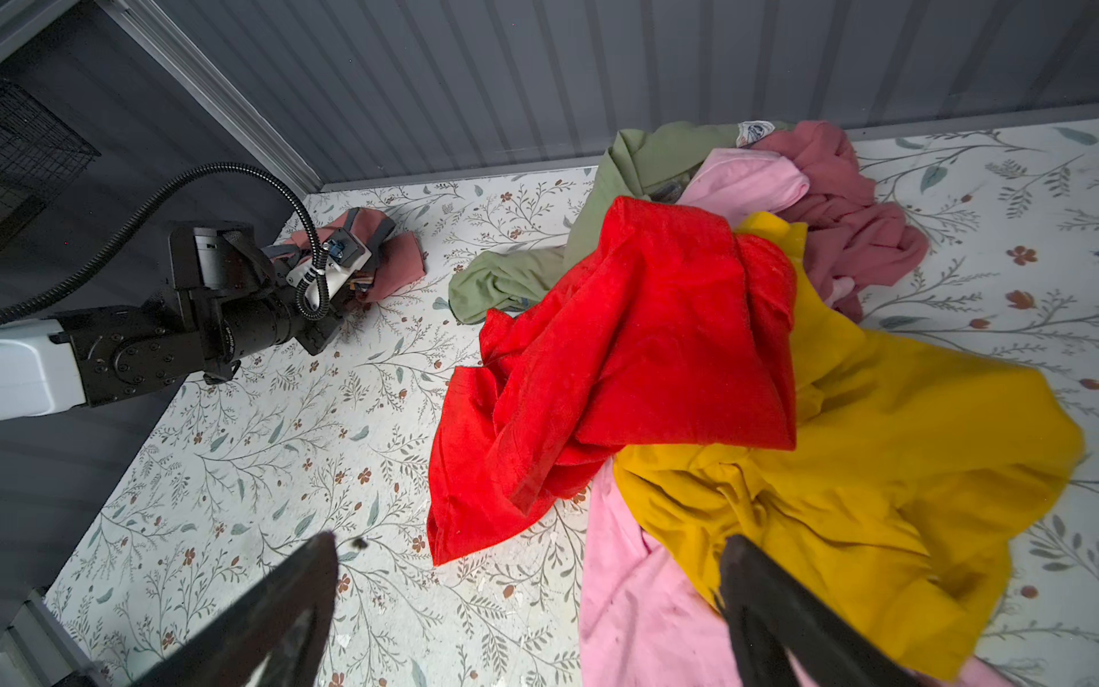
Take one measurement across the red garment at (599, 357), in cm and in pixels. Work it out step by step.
True span ≈ 25.7 cm
Edge pixels: (443, 409), (794, 294)
Span in pixels = √((794 − 443)² + (409 − 294)²) = 369 px
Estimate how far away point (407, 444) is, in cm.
42.8
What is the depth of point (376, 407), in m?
0.469
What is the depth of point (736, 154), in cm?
36.8
